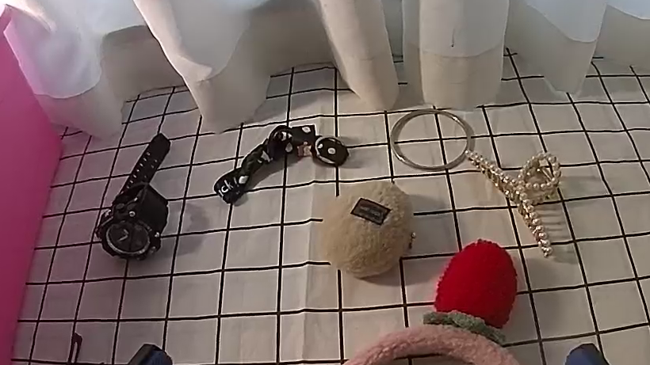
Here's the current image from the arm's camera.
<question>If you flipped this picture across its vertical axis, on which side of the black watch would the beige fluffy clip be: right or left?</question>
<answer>left</answer>
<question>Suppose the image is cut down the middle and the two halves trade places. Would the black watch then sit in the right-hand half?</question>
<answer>yes</answer>
